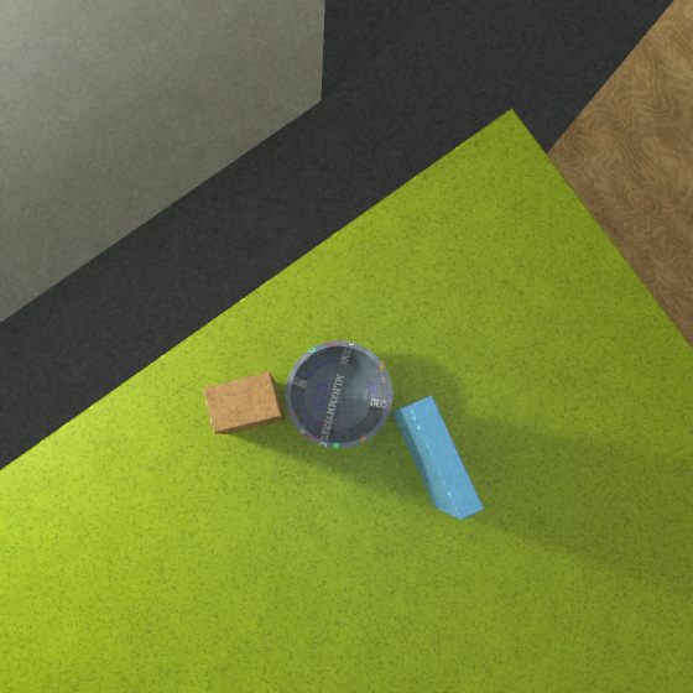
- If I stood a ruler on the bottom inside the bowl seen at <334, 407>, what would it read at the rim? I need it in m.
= 0.04
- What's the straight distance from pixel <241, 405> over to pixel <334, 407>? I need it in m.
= 0.15
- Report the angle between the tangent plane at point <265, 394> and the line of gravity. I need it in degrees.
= 90
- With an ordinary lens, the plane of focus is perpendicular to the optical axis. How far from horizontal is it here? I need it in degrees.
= 6
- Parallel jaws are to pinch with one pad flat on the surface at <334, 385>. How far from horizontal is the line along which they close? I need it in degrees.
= 90
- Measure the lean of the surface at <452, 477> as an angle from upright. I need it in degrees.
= 90
